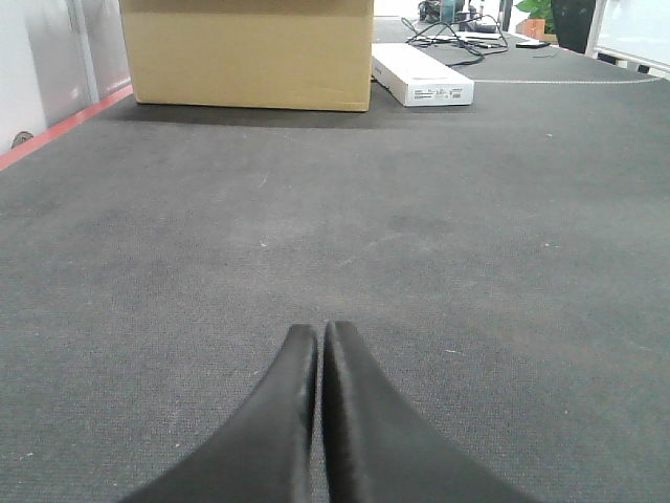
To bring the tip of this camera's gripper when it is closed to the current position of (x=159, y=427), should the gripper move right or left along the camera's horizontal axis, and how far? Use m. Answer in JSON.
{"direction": "left", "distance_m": 0.097}

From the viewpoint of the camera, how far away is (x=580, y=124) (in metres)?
0.935

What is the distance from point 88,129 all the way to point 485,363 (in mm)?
757

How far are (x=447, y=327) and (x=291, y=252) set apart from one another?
17.0 cm

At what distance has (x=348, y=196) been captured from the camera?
0.620m

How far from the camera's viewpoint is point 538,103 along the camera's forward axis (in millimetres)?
1084

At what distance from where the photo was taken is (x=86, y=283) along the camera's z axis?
0.441 m

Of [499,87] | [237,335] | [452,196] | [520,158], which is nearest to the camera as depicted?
[237,335]

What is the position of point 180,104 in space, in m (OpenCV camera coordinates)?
(-0.284, -0.245, 1.021)

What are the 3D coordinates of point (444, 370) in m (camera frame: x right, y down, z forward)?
(0.081, 0.096, 0.350)

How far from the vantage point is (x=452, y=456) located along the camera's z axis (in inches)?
2.73

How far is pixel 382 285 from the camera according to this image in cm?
44.4

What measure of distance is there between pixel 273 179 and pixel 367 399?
59.7cm

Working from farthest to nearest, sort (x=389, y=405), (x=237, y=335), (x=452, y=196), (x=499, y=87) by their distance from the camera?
(x=499, y=87) > (x=452, y=196) > (x=237, y=335) > (x=389, y=405)

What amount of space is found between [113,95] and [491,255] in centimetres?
93.3

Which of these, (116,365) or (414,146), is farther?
(414,146)

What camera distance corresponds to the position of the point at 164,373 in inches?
13.53

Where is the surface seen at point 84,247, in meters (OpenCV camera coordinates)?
(-0.231, 0.019, 0.498)

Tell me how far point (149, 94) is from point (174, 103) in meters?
0.050

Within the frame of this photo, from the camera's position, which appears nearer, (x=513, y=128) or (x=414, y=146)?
(x=414, y=146)

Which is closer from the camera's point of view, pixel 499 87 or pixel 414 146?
pixel 414 146

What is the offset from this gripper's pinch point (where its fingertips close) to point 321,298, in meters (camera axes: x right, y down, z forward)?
(-0.002, 0.028, 0.304)

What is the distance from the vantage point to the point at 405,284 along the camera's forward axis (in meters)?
0.446

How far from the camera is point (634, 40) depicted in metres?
1.495

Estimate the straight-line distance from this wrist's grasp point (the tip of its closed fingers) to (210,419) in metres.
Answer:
0.218

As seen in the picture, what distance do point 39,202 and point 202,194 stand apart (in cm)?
18.1

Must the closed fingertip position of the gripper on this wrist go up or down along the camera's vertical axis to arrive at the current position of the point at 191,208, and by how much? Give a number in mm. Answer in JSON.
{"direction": "up", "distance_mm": 53}
